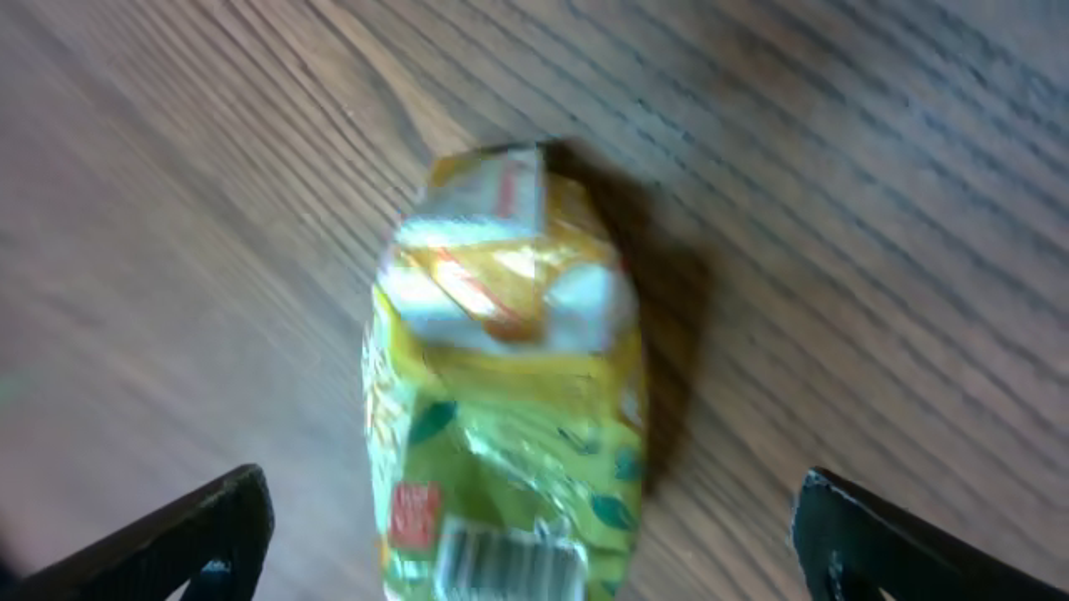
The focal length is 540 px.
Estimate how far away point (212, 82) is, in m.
0.161
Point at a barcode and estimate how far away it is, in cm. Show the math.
Pixel: (503, 561)
Edges: (436, 563), (583, 563)
Apparent span = 583 − 436 = 147 px
True span ≈ 3.3 cm
Depth = focal length × true span / apparent span = 540 × 3.3 / 147 = 12.1 cm
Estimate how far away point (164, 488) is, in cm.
23.6
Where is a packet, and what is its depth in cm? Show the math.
Pixel: (503, 384)
Edges: (363, 373), (643, 373)
Apparent span = 643 − 363 = 280 px
True span ≈ 6.2 cm
Depth = focal length × true span / apparent span = 540 × 6.2 / 280 = 12.0 cm
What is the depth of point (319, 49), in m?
0.148
